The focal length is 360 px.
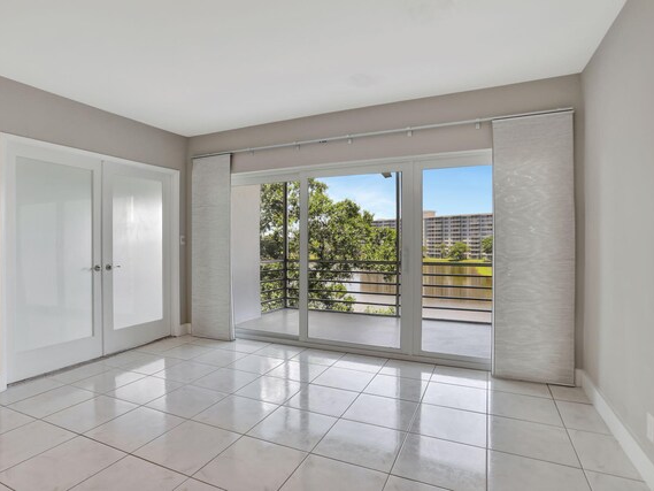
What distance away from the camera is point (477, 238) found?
3450mm

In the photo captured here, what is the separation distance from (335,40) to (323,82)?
0.66m

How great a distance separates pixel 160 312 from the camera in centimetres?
451

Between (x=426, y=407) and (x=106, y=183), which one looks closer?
(x=426, y=407)

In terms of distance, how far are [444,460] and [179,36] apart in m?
3.03

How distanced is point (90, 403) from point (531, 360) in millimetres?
3531

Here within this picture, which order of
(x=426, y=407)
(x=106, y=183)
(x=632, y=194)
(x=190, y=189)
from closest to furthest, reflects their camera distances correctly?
(x=632, y=194) < (x=426, y=407) < (x=106, y=183) < (x=190, y=189)

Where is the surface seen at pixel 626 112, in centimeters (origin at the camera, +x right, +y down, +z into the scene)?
(174, -78, 211)

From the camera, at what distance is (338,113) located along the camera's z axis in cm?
382

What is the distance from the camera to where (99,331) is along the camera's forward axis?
3.79 metres

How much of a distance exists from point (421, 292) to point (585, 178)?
1638mm

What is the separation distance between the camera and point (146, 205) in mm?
4307

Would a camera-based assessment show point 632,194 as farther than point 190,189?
No

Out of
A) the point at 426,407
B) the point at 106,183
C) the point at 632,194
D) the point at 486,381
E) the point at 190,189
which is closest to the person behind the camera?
the point at 632,194

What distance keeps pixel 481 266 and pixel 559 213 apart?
0.82m

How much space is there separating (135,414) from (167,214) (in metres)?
2.62

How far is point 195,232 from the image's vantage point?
15.1 ft

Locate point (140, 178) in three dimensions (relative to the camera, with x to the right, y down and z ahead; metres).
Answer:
(-2.15, -0.77, 4.23)

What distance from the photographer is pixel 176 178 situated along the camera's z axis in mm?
4603

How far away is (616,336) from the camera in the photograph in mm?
2277

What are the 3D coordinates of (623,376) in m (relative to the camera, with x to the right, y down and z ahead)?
(1.76, 0.78, 2.16)

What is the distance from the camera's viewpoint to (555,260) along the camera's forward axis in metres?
2.98

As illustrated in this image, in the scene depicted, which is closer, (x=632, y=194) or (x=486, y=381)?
(x=632, y=194)
